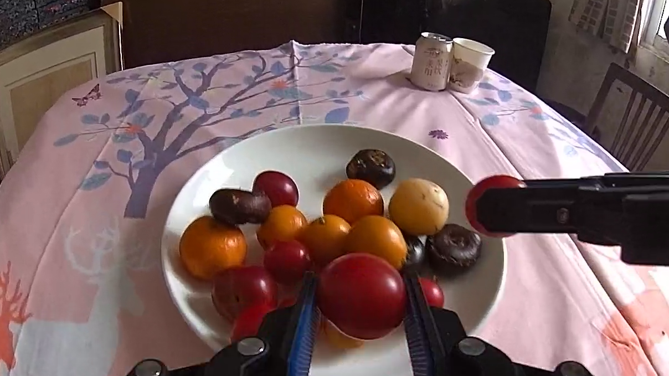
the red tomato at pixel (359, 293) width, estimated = 0.03m
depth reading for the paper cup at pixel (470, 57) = 0.52m
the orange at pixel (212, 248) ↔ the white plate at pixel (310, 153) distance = 0.16m
